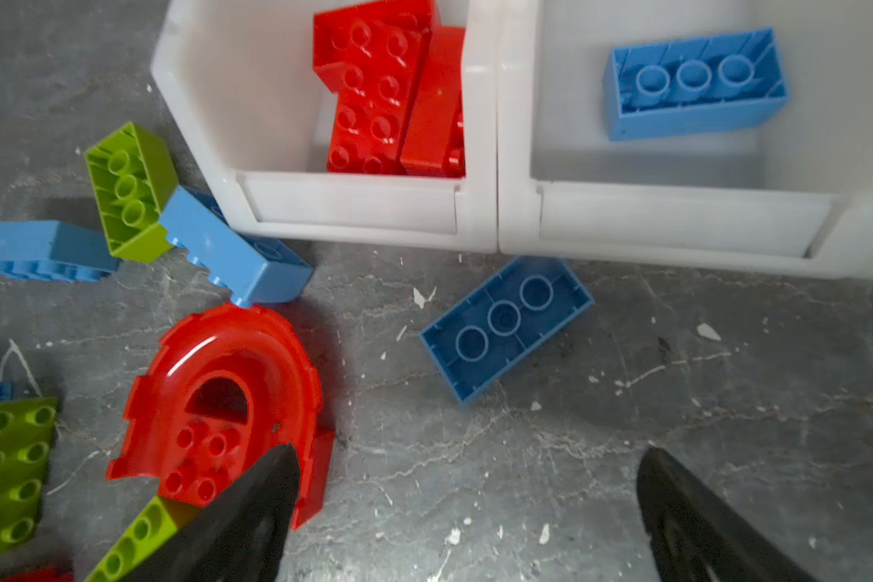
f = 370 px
Q1. After turning the image 90 degrees clockwise, is the blue brick at (x=531, y=300) below or above the blue lego at (x=691, y=85)?
A1. Above.

Q2. Suppose the blue brick at (x=531, y=300) and the blue lego at (x=691, y=85) swapped spots. In the image, which side of the blue lego at (x=691, y=85) would the blue brick at (x=531, y=300) then be on: right or left?
A2. Right.

Q3. Rotating the picture 90 degrees counterclockwise, which would sit farther right, the blue brick at (x=531, y=300) or the blue lego at (x=691, y=85)?
A3. The blue brick.

